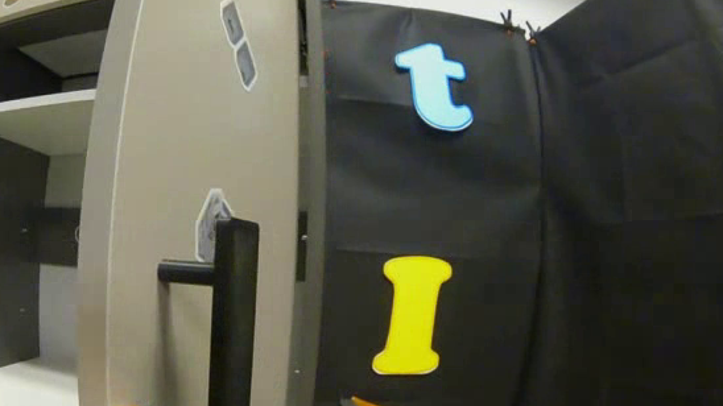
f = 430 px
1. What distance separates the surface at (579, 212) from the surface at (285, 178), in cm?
88.9
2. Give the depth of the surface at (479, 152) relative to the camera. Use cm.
103.3
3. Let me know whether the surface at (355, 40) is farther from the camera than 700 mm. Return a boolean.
true
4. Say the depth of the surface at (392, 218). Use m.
0.960
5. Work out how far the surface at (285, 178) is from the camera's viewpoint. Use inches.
12.5
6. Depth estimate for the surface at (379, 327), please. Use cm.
91.8
